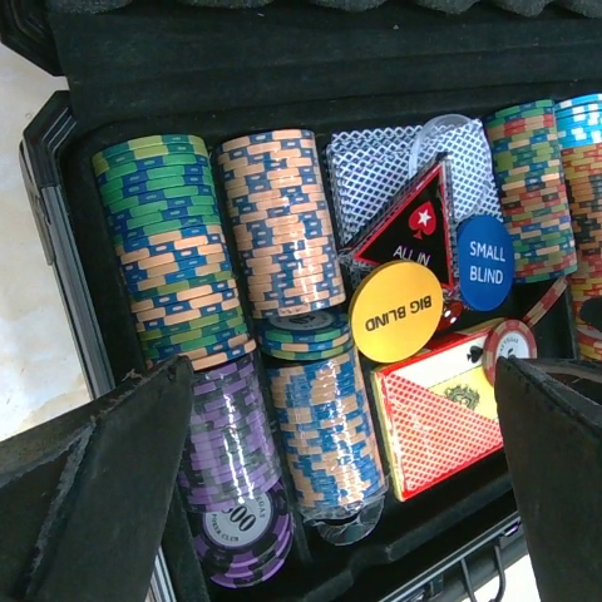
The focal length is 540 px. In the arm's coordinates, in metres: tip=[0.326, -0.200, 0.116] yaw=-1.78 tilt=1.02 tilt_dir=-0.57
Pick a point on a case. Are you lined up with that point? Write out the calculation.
Case: at (217, 74)
Spot straight below the gripper: (259, 359)
Error right in the picture: about -0.025 m
Error up in the picture: about 0.093 m
Picture right, in the arm's axes = (cos(yaw), sin(yaw)) = (cos(-1.78), sin(-1.78)) = (-0.208, -0.978)
Picture up, in the arm's axes = (-sin(yaw), cos(yaw)) = (0.978, -0.208)
Move = error right * picture right + error up * picture up = -0.025 * (-0.208, -0.978) + 0.093 * (0.978, -0.208) = (0.096, 0.005) m
New position = tip + move = (0.326, -0.200) + (0.096, 0.005) = (0.422, -0.195) m
Length of the move = sqrt(0.096^2 + 0.005^2) = 0.096 m
Lined up (within 0.02 m)? 0.096 >= 0.02, so no
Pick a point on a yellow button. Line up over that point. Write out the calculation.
Yellow button: at (398, 301)
Spot straight below the gripper: (259, 359)
Error right in the picture: about 0.065 m
Error up in the picture: about 0.024 m
Picture right, in the arm's axes = (cos(yaw), sin(yaw)) = (cos(-1.78), sin(-1.78)) = (-0.208, -0.978)
Picture up, in the arm's axes = (-sin(yaw), cos(yaw)) = (0.978, -0.208)
Move = error right * picture right + error up * picture up = 0.065 * (-0.208, -0.978) + 0.024 * (0.978, -0.208) = (0.010, -0.069) m
New position = tip + move = (0.326, -0.200) + (0.010, -0.069) = (0.336, -0.269) m
Length of the move = sqrt(0.010^2 + (-0.069)^2) = 0.070 m
Lined up to begin with (within 0.02 m)? 0.070 >= 0.02, so no
